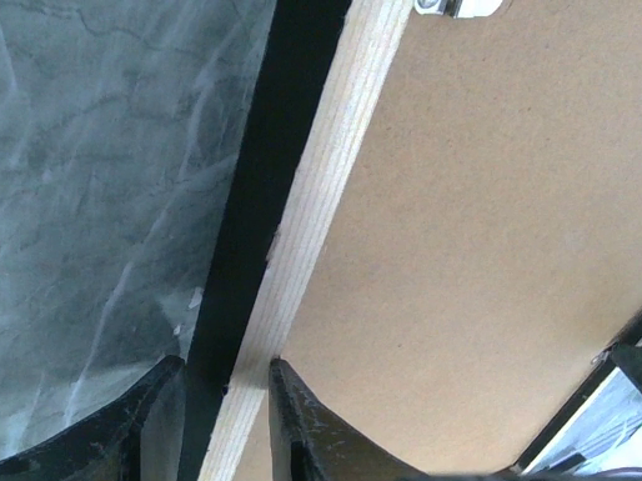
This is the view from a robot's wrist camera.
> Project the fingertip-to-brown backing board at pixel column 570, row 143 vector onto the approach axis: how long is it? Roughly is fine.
0.07 metres
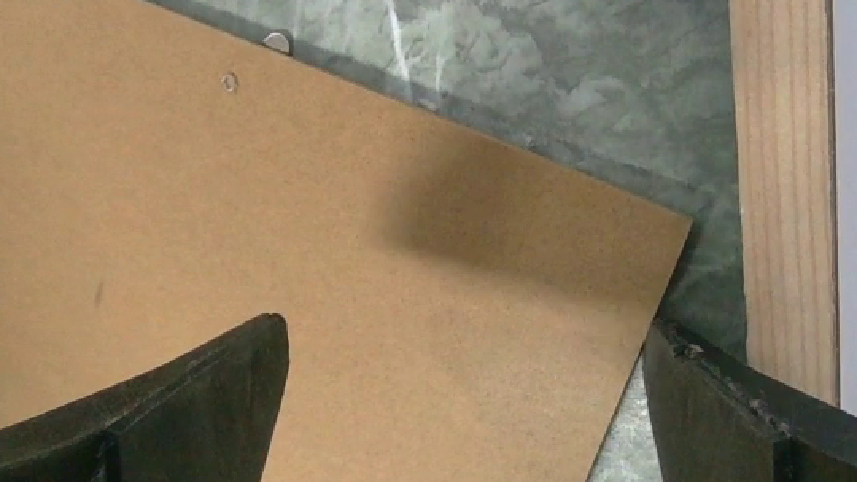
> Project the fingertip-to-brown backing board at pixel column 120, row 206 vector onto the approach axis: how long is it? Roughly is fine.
0.07 metres
